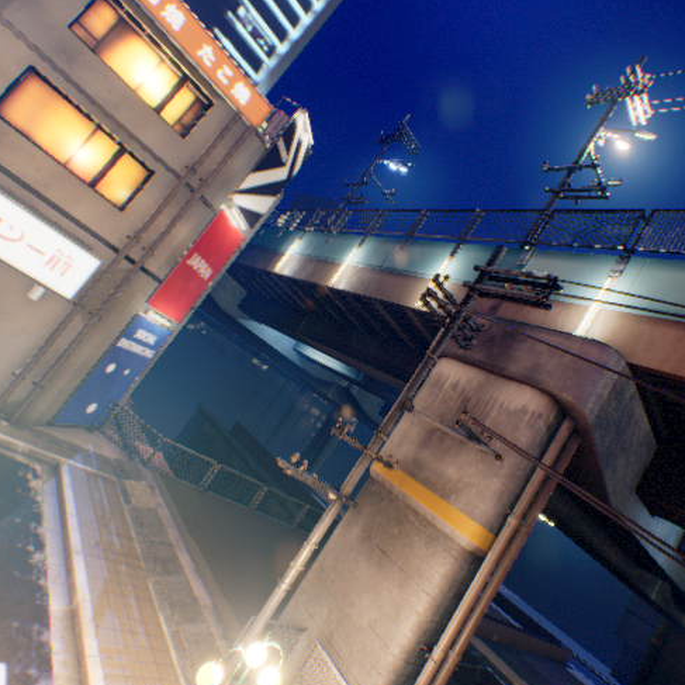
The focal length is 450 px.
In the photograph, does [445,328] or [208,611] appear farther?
[208,611]

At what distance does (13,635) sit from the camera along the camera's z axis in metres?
7.20

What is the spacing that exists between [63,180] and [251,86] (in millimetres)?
6478

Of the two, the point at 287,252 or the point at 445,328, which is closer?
the point at 445,328

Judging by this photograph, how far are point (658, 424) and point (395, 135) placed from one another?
1811cm

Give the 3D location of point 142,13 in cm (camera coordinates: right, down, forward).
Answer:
(-563, -936, 1328)

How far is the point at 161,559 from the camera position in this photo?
11.2m

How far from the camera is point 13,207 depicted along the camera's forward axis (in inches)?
495

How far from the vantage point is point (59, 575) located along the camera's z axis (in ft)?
29.6

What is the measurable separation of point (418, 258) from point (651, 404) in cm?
812

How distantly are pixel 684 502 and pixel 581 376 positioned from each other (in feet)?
14.5

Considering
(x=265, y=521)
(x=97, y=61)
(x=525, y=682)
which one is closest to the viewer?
(x=97, y=61)

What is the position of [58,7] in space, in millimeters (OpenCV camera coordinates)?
(-7355, -8725, 12313)

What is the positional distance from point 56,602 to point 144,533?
364 centimetres

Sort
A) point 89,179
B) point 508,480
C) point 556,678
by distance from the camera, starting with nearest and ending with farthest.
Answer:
point 508,480, point 89,179, point 556,678

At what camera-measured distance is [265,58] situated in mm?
42126

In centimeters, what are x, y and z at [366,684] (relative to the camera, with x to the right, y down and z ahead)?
(44, 601, 784)

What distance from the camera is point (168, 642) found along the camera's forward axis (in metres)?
8.74

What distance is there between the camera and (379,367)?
18570 millimetres

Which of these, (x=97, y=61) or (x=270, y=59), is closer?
(x=97, y=61)

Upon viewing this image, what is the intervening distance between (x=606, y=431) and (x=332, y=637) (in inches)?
267

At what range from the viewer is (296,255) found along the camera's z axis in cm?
2140

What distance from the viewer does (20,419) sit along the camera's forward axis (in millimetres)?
13979
